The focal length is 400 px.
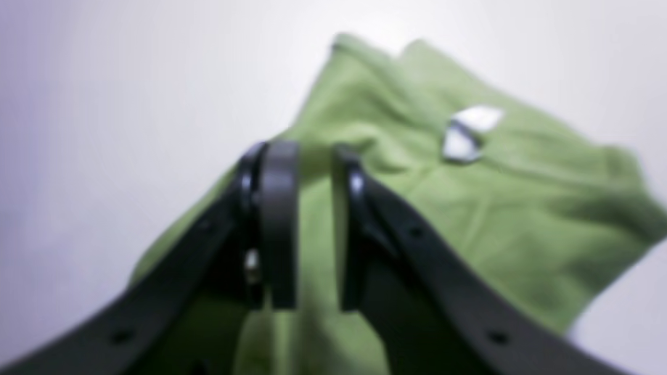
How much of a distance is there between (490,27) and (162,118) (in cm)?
19.7

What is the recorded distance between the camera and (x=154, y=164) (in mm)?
213

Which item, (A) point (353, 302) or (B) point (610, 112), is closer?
(A) point (353, 302)

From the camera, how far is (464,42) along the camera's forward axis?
0.778 ft

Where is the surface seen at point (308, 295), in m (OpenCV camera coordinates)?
(-0.012, 0.050, 0.183)

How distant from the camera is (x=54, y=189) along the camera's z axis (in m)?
0.207

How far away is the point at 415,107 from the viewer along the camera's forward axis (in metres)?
0.202

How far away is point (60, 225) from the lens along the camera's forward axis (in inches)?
7.95

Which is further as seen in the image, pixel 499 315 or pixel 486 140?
pixel 486 140

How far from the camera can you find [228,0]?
243 millimetres

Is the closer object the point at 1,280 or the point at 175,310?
the point at 175,310

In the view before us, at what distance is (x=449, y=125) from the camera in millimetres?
202

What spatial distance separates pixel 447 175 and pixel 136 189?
162 mm

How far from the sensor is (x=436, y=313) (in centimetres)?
6.3

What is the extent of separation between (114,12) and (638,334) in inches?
13.23

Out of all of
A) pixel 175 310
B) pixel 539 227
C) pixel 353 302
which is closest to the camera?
pixel 175 310

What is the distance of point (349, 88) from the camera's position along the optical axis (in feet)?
0.667

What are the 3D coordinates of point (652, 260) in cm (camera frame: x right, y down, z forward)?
(16.1, 3.7, 20.7)

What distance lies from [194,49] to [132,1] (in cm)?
5.4

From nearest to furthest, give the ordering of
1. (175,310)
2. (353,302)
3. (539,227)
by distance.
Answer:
(175,310) → (353,302) → (539,227)

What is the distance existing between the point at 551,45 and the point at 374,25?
0.334 feet

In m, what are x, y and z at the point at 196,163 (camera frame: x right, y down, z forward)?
(-0.075, -0.013, 0.214)

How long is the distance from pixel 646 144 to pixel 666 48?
6.3 centimetres
